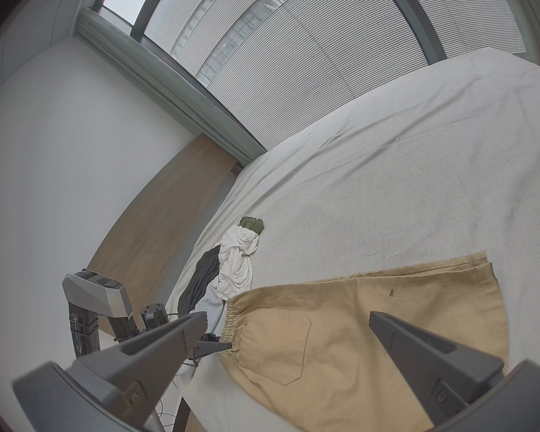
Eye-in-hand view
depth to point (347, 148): 19.8 inches
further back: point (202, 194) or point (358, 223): Point (202, 194)
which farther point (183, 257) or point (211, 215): Point (211, 215)
